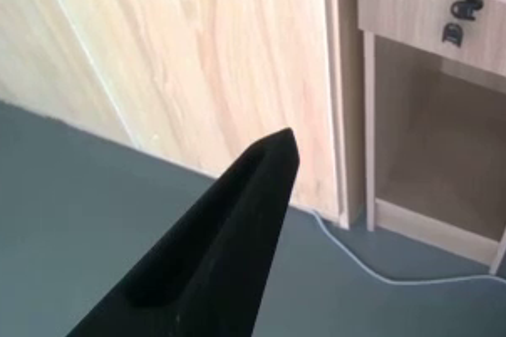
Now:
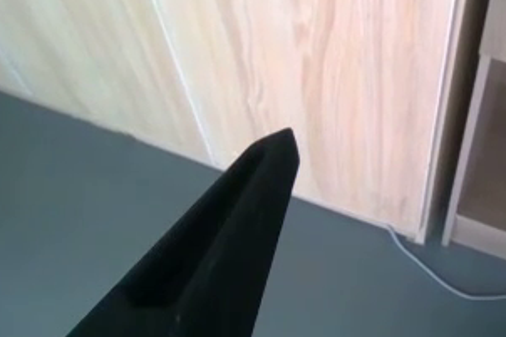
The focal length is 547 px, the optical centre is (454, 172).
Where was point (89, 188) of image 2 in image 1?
[15, 171]
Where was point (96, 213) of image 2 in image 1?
[19, 196]
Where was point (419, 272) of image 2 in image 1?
[346, 258]
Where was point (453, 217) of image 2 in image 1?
[372, 201]
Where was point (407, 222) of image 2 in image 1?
[326, 206]
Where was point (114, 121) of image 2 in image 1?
[38, 104]
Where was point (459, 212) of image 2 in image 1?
[378, 196]
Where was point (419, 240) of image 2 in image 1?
[344, 225]
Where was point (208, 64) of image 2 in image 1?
[111, 43]
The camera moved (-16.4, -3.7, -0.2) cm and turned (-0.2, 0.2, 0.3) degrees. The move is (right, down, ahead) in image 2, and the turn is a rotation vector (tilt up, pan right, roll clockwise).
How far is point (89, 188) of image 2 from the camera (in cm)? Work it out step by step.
Match in image 1: (15, 171)
Lens distortion: small
Corrected for the turn = (15, 171) rotated by (0.2, -0.2, -0.3) degrees = (12, 171)
Parallax in x = 12 − 89 = -77 px
Pixels from centre = 12 − 454 = -442 px
Depth = (focal length × move right − pixels from centre × move ahead) / parallax = (547 × (-16.4) − (-442) × (-0.2)) / (-77) = (-8970.8 − 88.4) / (-77) = -9059.2 / (-77) = 117.7 cm
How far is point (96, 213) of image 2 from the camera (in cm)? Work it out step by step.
Match in image 1: (19, 196)
Lens distortion: small
Corrected for the turn = (19, 196) rotated by (0.2, -0.2, -0.3) degrees = (16, 196)
Parallax in x = 16 − 96 = -80 px
Pixels from centre = 16 − 454 = -438 px
Depth = (focal length × move right − pixels from centre × move ahead) / parallax = (547 × (-16.4) − (-438) × (-0.2)) / (-80) = (-8970.8 − 87.6) / (-80) = -9058.4 / (-80) = 113.2 cm
